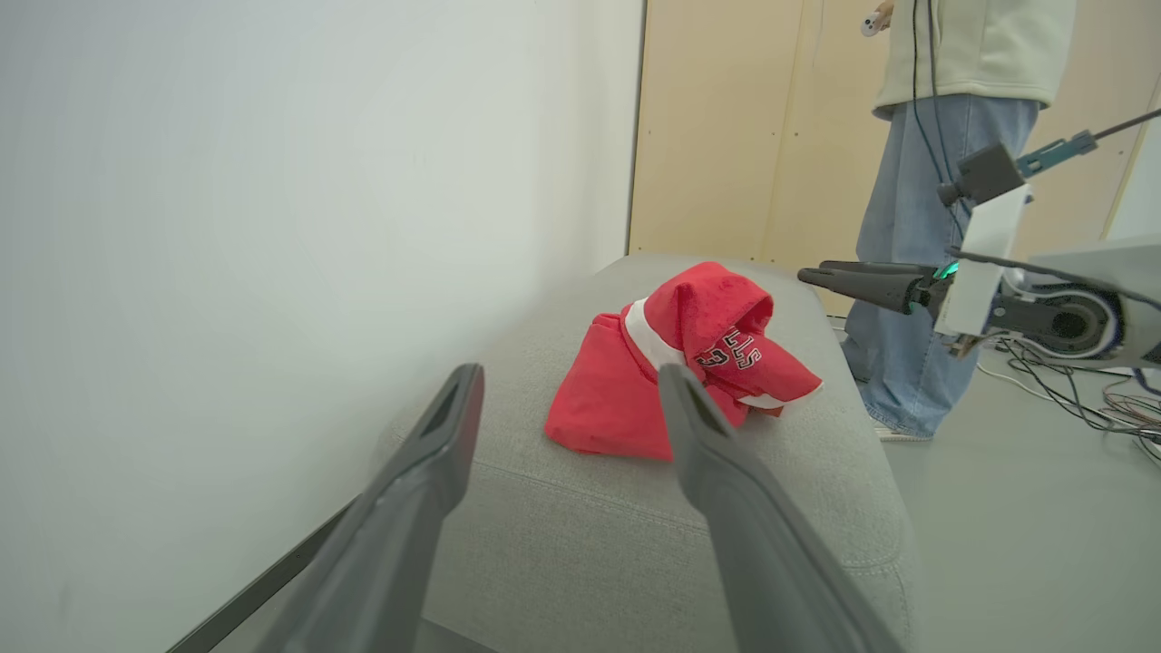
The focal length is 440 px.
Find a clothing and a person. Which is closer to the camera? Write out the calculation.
Clothing: at (600, 408), depth ≈ 42.6 cm
Person: at (943, 137), depth ≈ 85.2 cm
Comparison: 42.6 < 85.2
Closer: clothing
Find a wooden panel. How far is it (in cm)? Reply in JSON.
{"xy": [725, 119], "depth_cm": 180.4}
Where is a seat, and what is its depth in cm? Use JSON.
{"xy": [636, 535], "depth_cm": 39.5}
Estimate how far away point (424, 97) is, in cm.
79.9
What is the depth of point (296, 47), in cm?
57.3
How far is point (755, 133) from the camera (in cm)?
179.2
